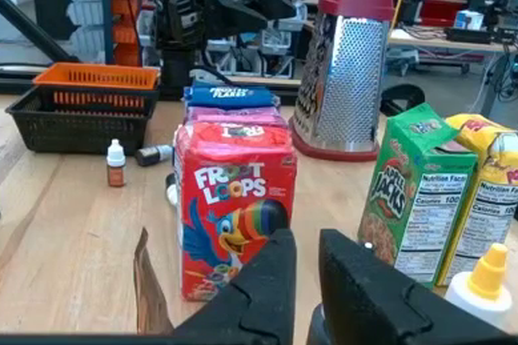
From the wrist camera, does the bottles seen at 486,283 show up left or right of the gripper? right
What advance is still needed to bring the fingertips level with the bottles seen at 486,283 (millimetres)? 70 millimetres
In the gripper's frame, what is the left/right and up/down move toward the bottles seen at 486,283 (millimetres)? right 93 millimetres and down 60 millimetres
